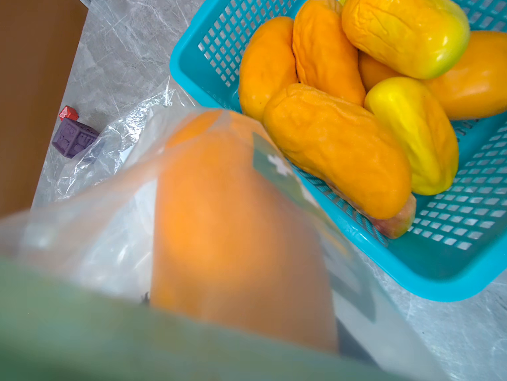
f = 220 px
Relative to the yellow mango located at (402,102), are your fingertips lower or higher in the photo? Lower.
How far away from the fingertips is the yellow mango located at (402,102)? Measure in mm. About 217 mm.
